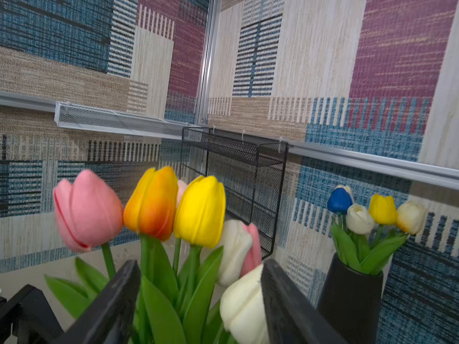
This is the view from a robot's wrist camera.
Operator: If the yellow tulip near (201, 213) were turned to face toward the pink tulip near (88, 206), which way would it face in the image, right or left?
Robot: left
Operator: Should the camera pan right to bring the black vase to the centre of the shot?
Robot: yes
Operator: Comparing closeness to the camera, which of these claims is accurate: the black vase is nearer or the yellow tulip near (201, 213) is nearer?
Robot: the yellow tulip is nearer
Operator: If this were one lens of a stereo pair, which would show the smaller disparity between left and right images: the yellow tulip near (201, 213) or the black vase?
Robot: the black vase
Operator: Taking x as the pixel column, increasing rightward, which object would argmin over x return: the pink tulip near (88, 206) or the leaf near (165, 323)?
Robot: the pink tulip
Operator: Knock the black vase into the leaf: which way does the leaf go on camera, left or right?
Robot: left
